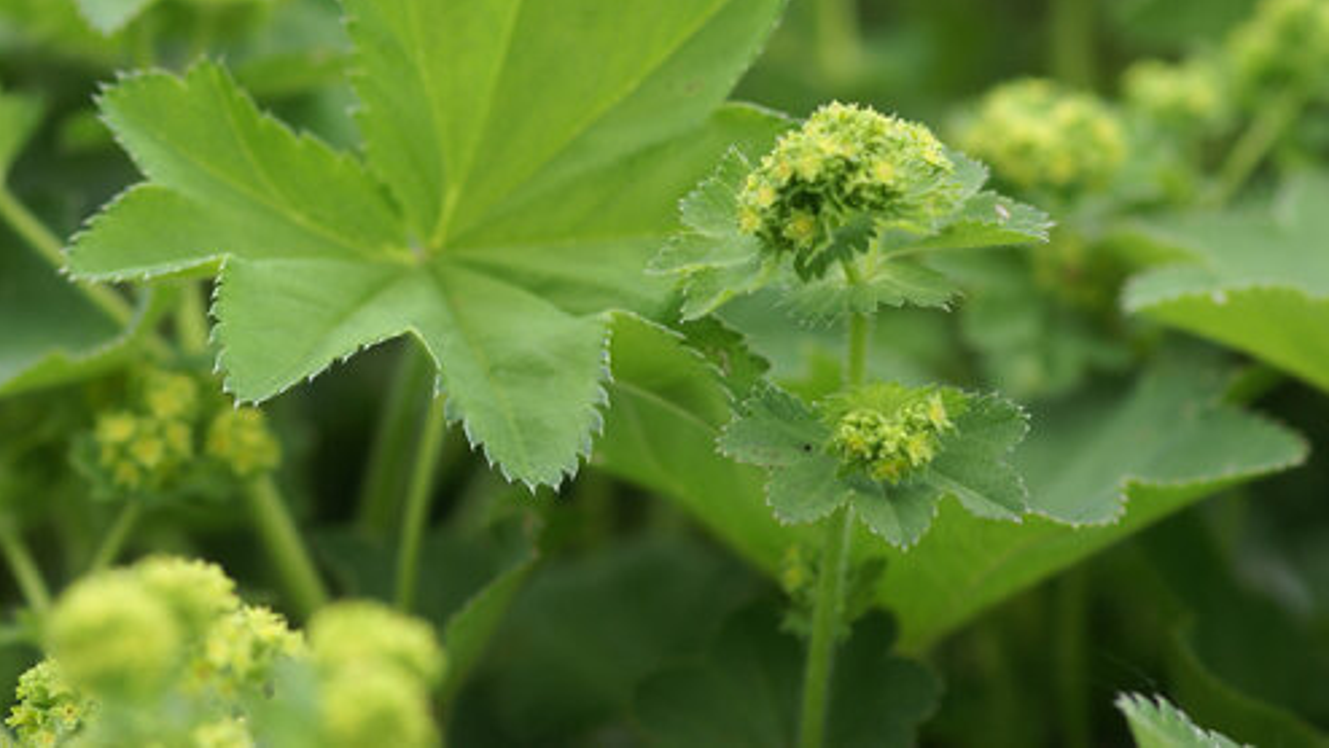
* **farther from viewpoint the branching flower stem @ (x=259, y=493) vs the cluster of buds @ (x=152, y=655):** branching flower stem
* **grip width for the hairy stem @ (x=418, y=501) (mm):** 3
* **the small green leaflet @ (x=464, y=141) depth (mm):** 290
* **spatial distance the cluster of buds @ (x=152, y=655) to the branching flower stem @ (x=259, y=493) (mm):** 88
